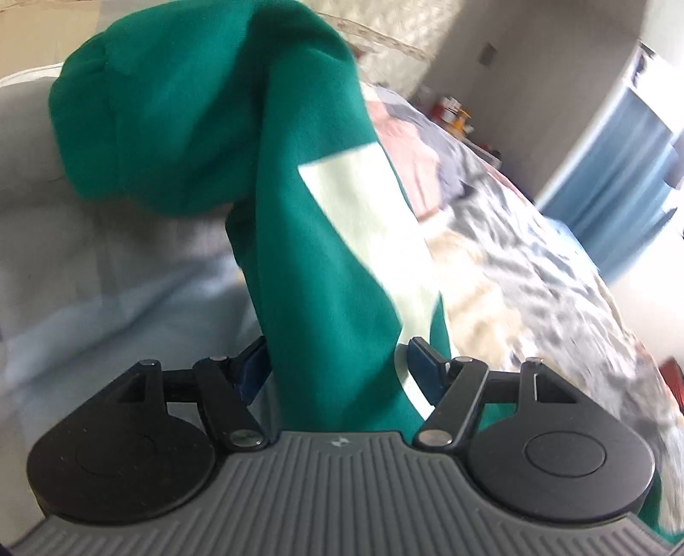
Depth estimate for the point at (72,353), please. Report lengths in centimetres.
It's 12.3 cm away.
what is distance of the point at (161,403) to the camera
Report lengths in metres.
0.068 m or so.
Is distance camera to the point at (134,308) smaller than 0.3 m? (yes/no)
Yes
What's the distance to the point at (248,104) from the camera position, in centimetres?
It's about 12.4 cm away.
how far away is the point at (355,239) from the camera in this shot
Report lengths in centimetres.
Looks like 13.2 cm.
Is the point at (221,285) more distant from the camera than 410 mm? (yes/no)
No
